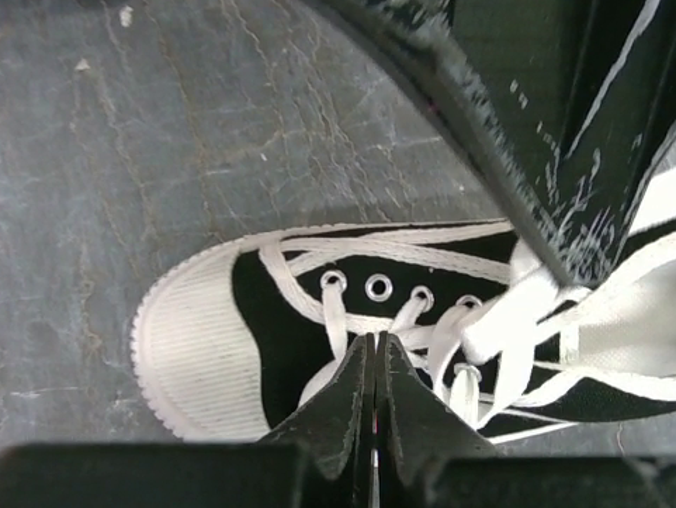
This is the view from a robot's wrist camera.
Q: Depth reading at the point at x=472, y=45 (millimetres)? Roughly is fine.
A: 81 mm, roughly.
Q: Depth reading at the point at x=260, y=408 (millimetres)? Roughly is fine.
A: 193 mm, roughly.
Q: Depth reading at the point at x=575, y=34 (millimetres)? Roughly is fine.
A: 88 mm, roughly.
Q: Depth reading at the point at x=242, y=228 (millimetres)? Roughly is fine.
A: 234 mm, roughly.
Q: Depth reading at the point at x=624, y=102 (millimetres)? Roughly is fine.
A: 97 mm, roughly.
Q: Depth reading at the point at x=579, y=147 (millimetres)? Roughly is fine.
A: 99 mm, roughly.
